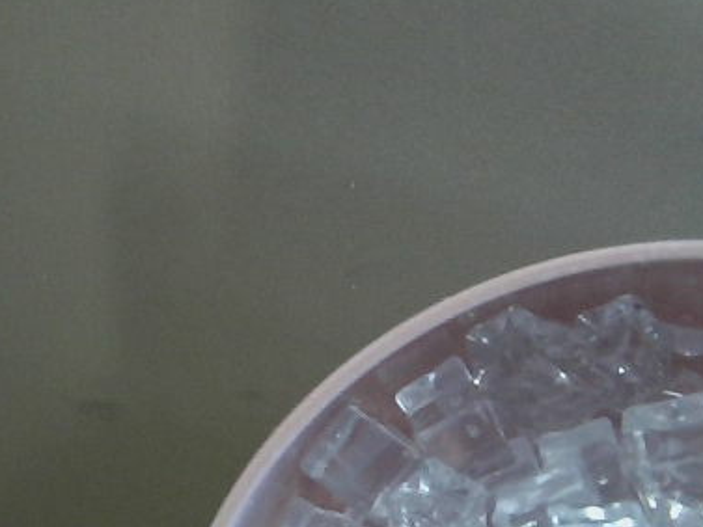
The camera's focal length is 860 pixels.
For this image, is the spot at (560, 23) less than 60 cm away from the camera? yes
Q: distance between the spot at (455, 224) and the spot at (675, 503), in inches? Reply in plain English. The distance of the spot at (455, 224) from the spot at (675, 503) is about 3.9 in.
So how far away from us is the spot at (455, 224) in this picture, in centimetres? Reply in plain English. The spot at (455, 224) lies at roughly 25.9 cm from the camera.
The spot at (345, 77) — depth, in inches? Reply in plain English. The camera sees the spot at (345, 77) at a depth of 10.2 in.
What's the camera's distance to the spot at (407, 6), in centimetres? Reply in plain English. Looking through the camera, the spot at (407, 6) is about 25.8 cm away.
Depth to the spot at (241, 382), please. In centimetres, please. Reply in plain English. The depth of the spot at (241, 382) is 26.0 cm.
